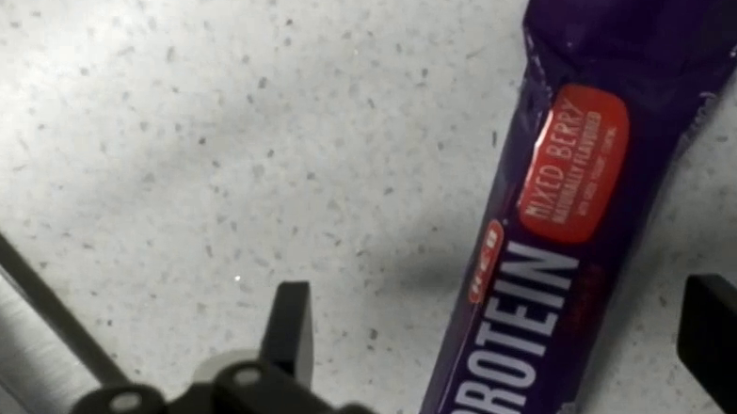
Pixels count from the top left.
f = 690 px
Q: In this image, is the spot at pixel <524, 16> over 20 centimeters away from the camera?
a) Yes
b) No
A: b) No
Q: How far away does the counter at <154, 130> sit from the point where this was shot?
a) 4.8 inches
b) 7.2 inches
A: b) 7.2 inches
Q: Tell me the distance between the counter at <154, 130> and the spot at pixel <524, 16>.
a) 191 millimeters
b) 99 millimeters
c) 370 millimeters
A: b) 99 millimeters
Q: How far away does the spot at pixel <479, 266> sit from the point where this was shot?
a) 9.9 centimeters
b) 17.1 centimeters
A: b) 17.1 centimeters
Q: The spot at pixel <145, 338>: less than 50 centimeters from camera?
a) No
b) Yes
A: b) Yes
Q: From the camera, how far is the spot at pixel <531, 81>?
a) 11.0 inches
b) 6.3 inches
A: b) 6.3 inches
